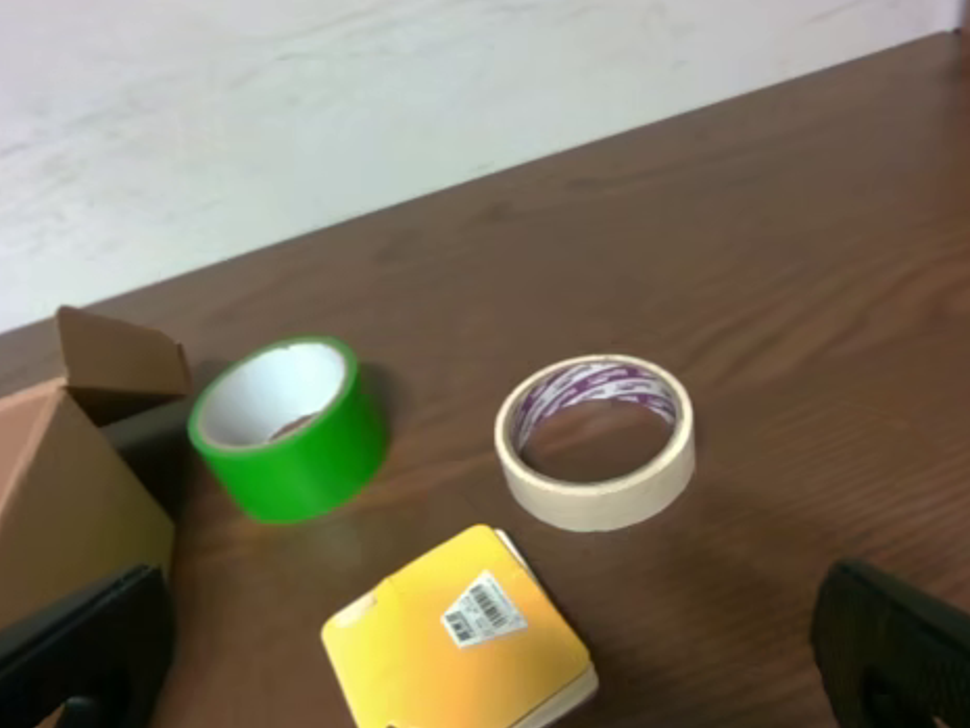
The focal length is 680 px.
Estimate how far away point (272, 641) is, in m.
0.28
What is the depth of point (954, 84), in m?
0.53
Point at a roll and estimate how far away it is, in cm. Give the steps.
Location: (603, 505)
Endpoints: (495, 443), (693, 443)
Size in pixels = 693 - 495 = 198 px
True size ≈ 8.6 cm
Distance = focal length × true size / size in pixels = 680 × 8.6 / 198 = 29.5 cm
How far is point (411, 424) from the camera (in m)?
0.37
